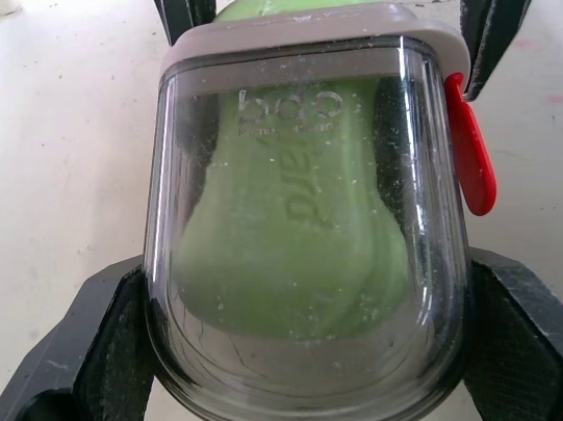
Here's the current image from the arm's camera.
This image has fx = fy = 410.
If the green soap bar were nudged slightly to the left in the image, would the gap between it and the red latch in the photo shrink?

no

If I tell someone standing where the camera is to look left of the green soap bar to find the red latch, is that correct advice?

no

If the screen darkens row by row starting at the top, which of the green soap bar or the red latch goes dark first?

the red latch

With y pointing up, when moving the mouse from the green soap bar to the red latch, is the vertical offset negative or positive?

positive

